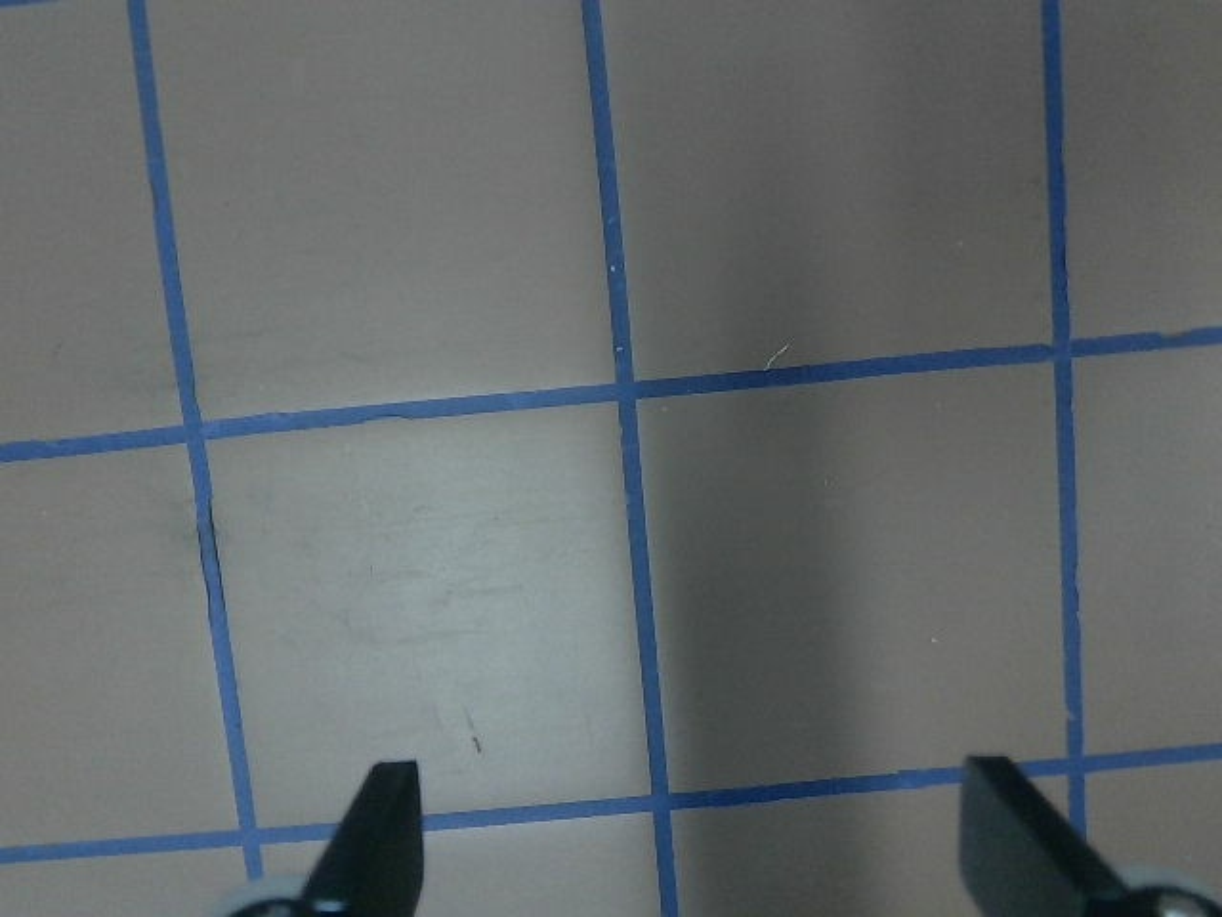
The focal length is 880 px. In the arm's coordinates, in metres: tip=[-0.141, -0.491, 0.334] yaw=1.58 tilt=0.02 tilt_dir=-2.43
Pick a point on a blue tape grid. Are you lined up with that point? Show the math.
Blue tape grid: at (621, 383)
Where the gripper would land: (646, 508)
Error right in the picture ≈ -0.013 m
Error up in the picture ≈ 0.070 m
Picture right, in the arm's axes = (cos(yaw), sin(yaw)) = (cos(1.58), sin(1.58)) = (-0.009, 1.000)
Picture up, in the arm's axes = (-sin(yaw), cos(yaw)) = (-1.000, -0.009)
Move = error right × picture right + error up × picture up = -0.013 × (-0.009, 1.000) + 0.070 × (-1.000, -0.009) = (-0.070, -0.014) m
New position = tip + move = (-0.141, -0.491) + (-0.070, -0.014) = (-0.211, -0.505) m
Length of the move = √((-0.070)² + (-0.014)²) = 0.071 m
Lined up (within 0.02 m)? 0.071 ≥ 0.02, so no
